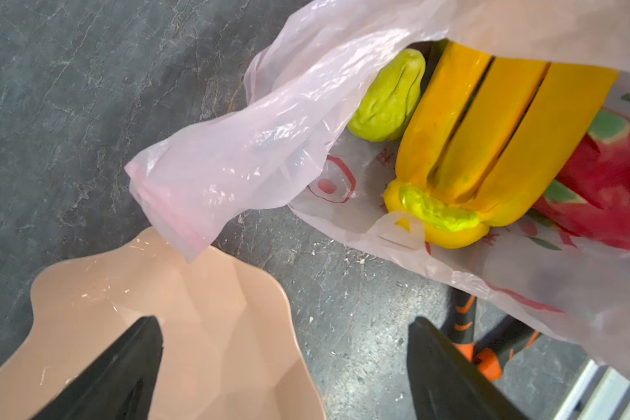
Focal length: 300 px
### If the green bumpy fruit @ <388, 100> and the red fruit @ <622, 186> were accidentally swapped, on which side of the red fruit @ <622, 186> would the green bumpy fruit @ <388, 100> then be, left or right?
right

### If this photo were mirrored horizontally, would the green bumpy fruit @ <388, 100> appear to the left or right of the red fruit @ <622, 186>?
right

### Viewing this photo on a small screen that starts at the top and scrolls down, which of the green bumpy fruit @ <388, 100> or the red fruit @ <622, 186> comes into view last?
the red fruit

